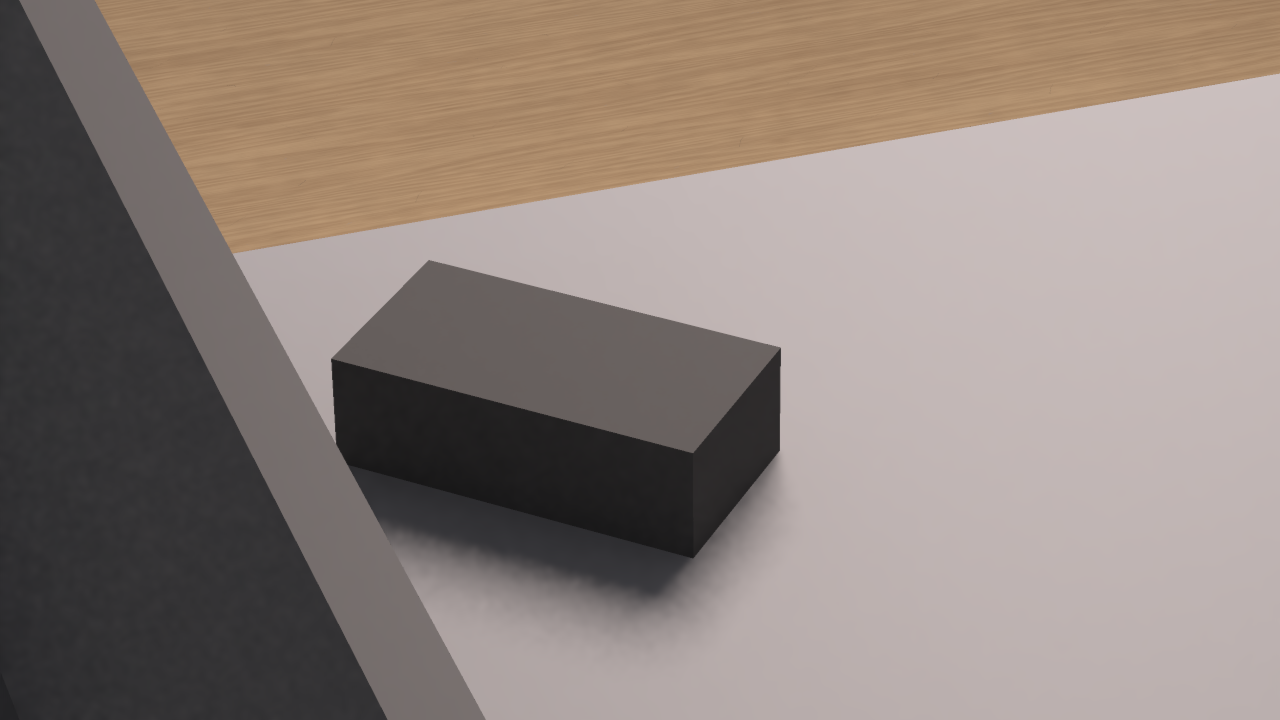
What is the distance between the camera and the block at (558, 406) in centimeters? Return JSON.
Answer:
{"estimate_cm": 74.8}
depth of point (554, 193)
In centimeters, please. Return JSON.
Answer:
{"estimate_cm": 268.9}
In three-dimensional space, how far apart are the block at (558, 406) and point (269, 186) in centimeters? Return JSON.
Answer:
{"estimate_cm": 196.7}
i need the depth for point (533, 340)
In centimeters, please. Return JSON.
Answer:
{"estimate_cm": 76.6}
What's the depth of point (1216, 583) in this frame in centimeters? Return JSON.
Answer:
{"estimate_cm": 74.0}
Based on this photo, what's the distance between point (554, 193) and point (675, 225) in centimeters? Return JSON.
Answer:
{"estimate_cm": 184.9}
What's the range from the camera to point (852, 640) in centimeters? Return JSON.
Answer:
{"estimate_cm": 72.7}
camera distance: point (675, 225) less than point (269, 186)? Return JSON.
Answer:
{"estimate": true}
